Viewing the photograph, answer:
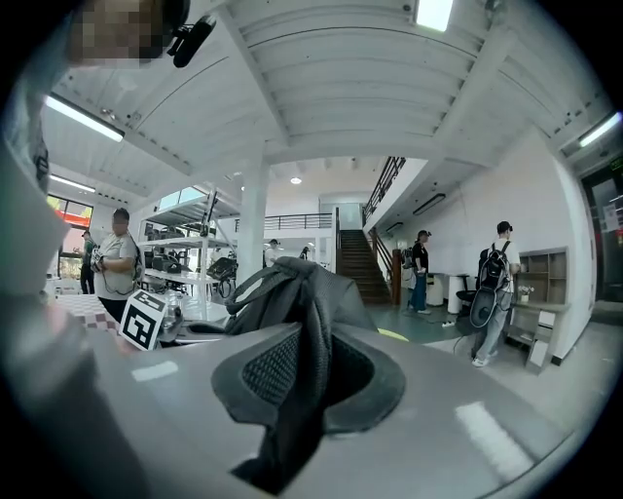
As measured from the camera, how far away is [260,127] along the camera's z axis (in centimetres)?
151.5

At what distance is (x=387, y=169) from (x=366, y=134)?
274.5 centimetres

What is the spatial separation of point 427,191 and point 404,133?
6.724 ft

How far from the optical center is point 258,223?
1.75 metres

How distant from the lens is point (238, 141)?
67.65 inches

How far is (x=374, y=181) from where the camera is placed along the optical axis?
7.02 meters

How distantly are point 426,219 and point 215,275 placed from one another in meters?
5.00

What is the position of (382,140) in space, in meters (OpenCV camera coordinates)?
(0.879, -1.356, 1.496)

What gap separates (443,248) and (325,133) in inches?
142.85

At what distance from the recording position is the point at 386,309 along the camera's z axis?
9.192 feet

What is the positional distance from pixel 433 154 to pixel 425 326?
2.48m

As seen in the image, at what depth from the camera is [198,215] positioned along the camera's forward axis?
5.750 ft

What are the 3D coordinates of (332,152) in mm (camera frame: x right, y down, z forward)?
(269, -1265, 1717)

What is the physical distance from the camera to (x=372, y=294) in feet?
11.48

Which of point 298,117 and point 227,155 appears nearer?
point 298,117

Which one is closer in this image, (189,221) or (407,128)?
(407,128)

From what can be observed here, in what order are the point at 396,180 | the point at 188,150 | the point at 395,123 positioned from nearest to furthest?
1. the point at 395,123
2. the point at 188,150
3. the point at 396,180

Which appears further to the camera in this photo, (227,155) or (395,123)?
(227,155)

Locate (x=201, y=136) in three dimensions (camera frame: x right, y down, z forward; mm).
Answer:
(-1544, -1576, 1475)

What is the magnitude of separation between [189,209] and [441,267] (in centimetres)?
506.7

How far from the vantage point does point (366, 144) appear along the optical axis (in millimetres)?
1533

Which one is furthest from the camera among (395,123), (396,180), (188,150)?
(396,180)

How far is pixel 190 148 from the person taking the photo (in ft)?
5.36
